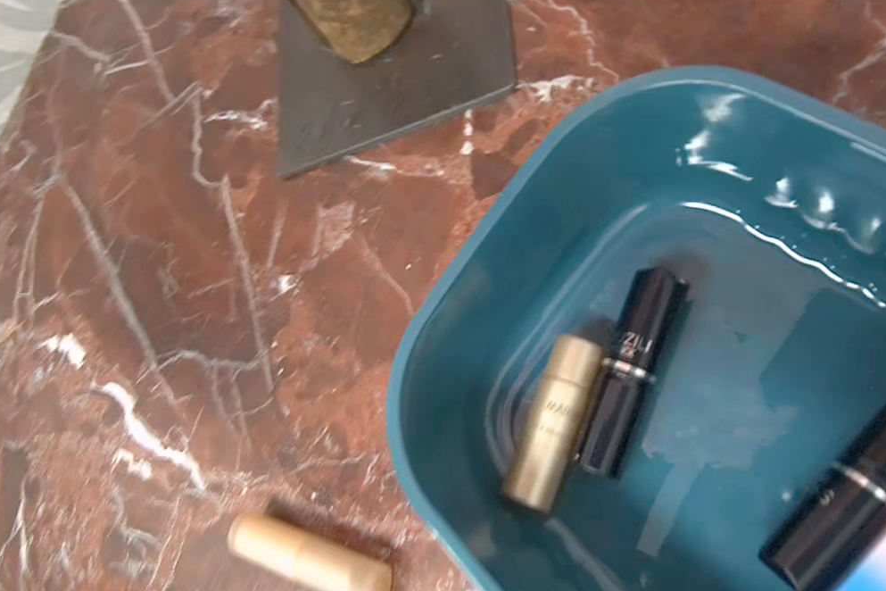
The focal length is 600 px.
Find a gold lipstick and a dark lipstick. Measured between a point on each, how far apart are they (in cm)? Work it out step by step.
Gold lipstick: at (554, 423), depth ≈ 23.1 cm
Dark lipstick: at (637, 371), depth ≈ 22.1 cm
Gap across the image ≈ 3.4 cm
Depth gap = 23.1 − 22.1 = 1.0 cm
Straight-line distance = √(gap across the image² + depth gap²) = √(3.4² + 1.0²) = 3.5 cm
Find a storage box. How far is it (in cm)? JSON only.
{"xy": [410, 400], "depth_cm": 21.9}
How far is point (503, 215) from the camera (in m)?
0.21
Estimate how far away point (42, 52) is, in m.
0.52
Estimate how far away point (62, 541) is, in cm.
38.1
